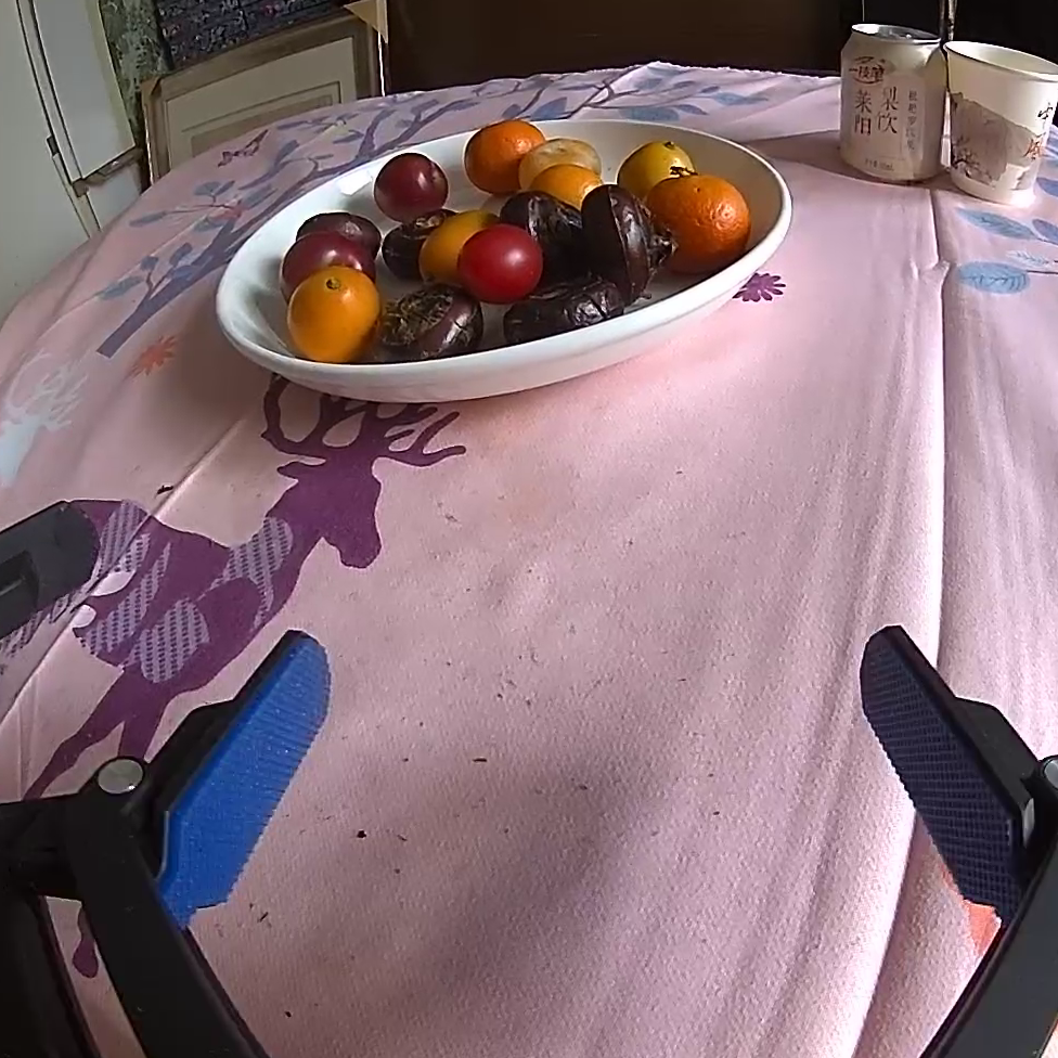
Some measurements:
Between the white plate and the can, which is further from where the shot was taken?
the can
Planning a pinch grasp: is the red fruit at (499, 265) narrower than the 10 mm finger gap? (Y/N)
N
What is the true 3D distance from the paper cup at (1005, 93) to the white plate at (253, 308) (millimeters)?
387 mm
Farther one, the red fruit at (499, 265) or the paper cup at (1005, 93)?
the paper cup
